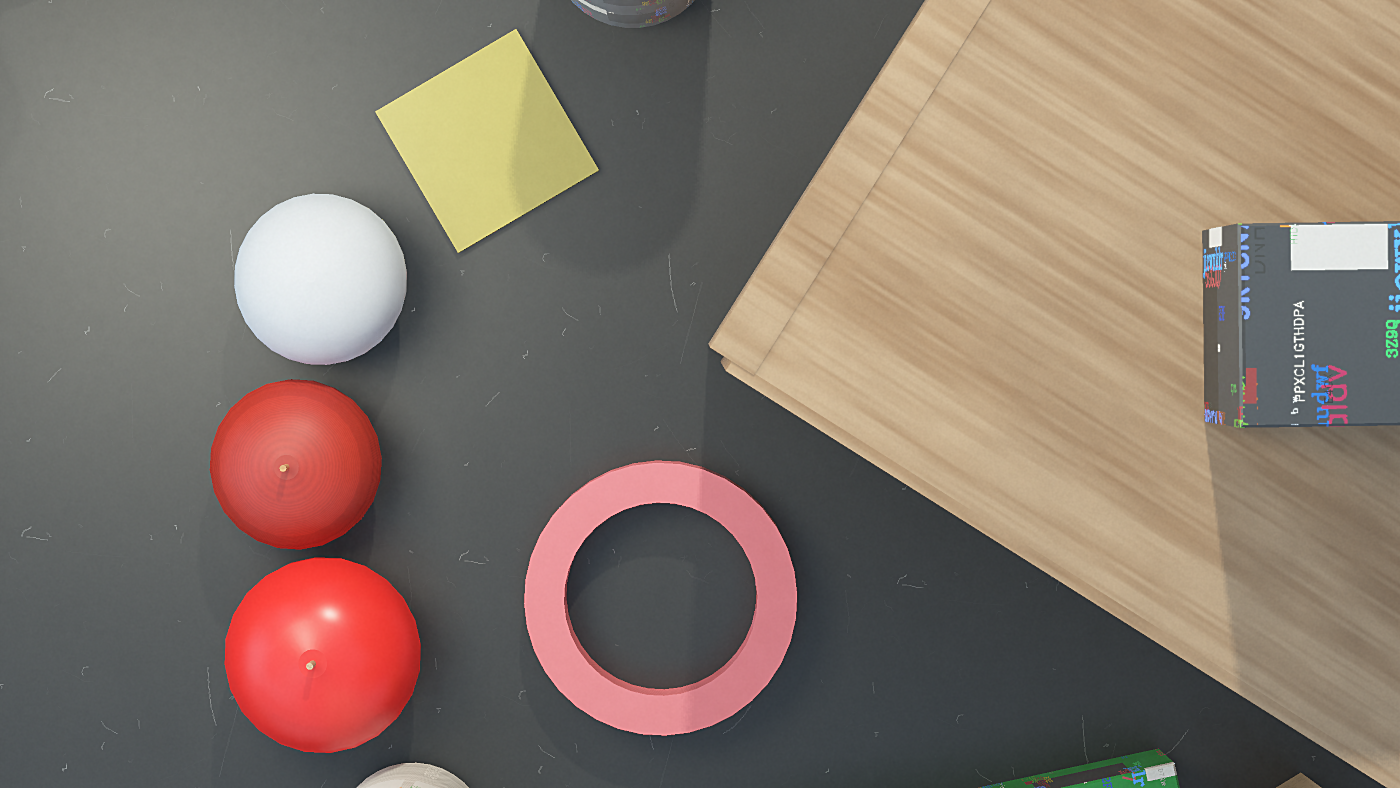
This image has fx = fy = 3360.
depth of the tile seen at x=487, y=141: 1.3m
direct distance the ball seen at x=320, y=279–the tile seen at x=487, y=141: 0.1m
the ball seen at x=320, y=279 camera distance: 1.3m
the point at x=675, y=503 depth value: 1.3m
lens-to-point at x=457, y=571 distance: 1.3m
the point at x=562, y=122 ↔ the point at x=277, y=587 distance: 0.2m
